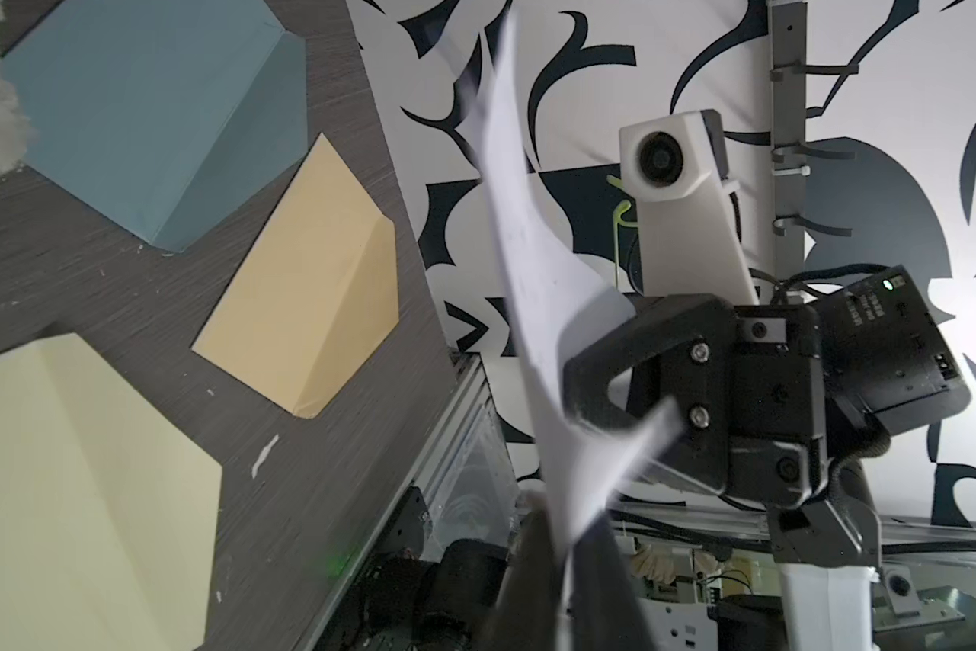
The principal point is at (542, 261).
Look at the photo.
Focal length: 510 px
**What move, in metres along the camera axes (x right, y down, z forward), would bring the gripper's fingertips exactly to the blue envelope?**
(-0.273, -0.162, 0.251)

